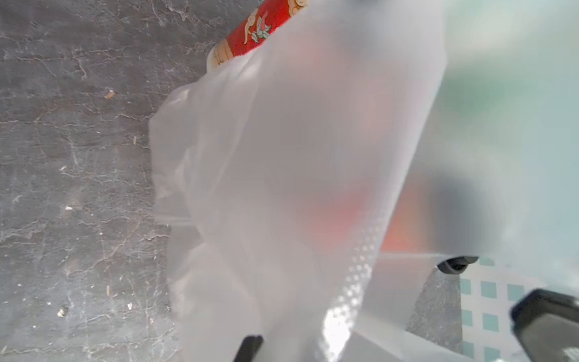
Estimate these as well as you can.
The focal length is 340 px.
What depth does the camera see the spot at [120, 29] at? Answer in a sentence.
It's about 282mm away.
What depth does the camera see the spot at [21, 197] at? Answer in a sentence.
It's about 229mm away.
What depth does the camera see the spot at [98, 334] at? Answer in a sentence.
It's about 257mm away.
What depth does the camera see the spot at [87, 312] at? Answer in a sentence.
It's about 252mm away.
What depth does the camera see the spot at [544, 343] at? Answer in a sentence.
It's about 125mm away.
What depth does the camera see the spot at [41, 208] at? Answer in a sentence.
It's about 237mm away.
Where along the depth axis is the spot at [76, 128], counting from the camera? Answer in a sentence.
Its depth is about 255mm.
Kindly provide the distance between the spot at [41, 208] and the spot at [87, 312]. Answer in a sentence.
My estimate is 79mm.
